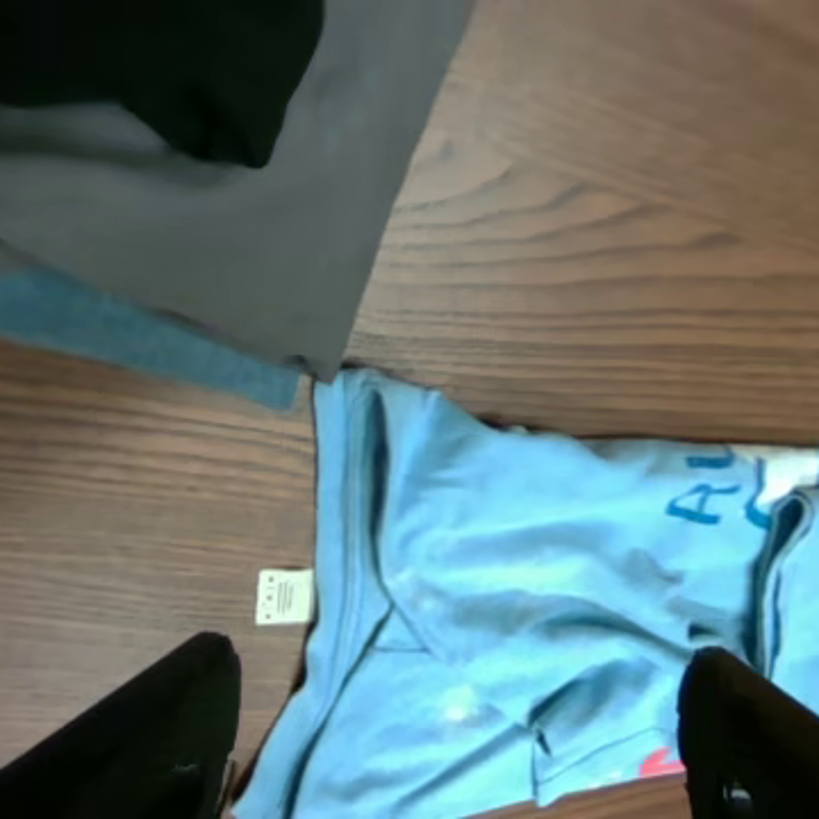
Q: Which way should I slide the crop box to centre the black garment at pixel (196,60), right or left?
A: Left.
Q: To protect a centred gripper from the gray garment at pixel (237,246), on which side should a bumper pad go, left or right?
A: Left.
